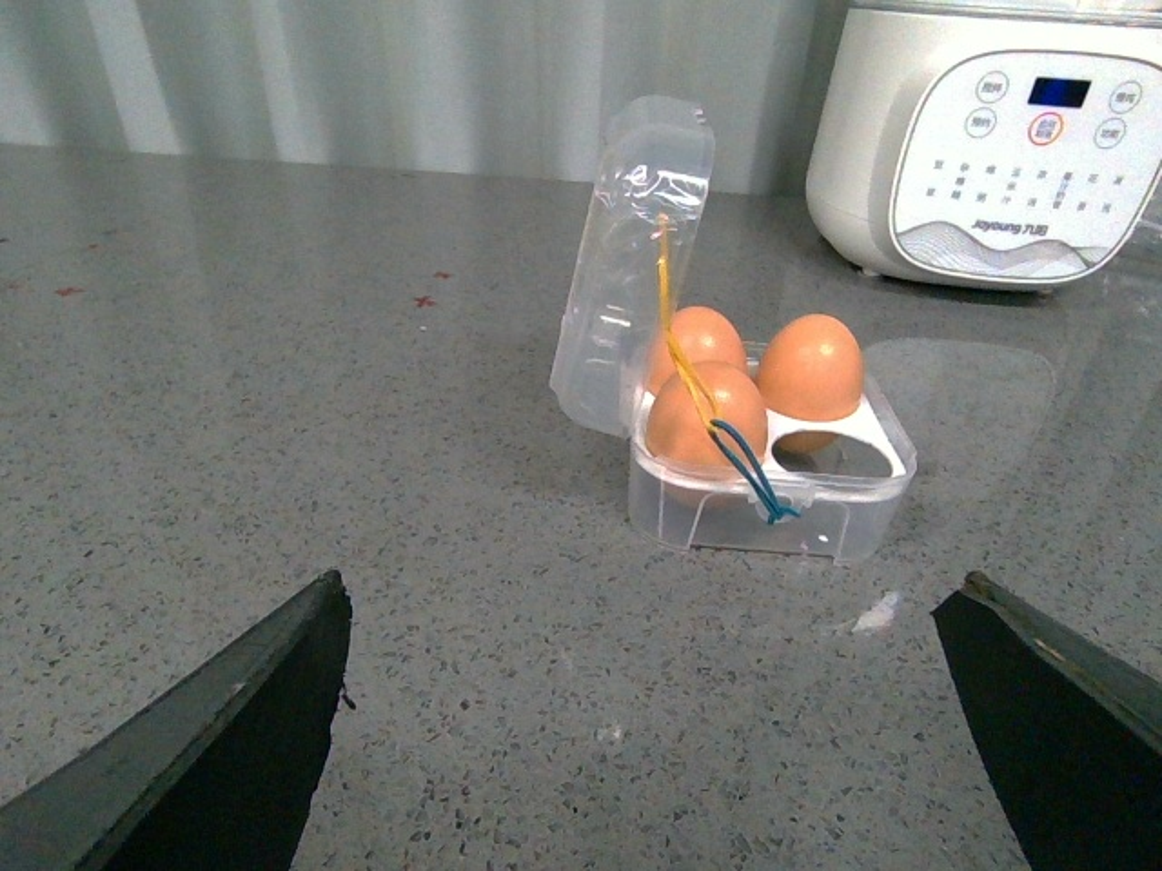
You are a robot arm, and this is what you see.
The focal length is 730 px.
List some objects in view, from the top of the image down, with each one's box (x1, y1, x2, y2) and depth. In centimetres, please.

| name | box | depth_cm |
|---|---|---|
| clear plastic egg container | [550, 96, 917, 561] | 18.7 |
| brown egg | [646, 307, 748, 396] | 27.3 |
| brown egg | [755, 314, 864, 454] | 27.3 |
| brown egg | [646, 361, 768, 466] | 24.1 |

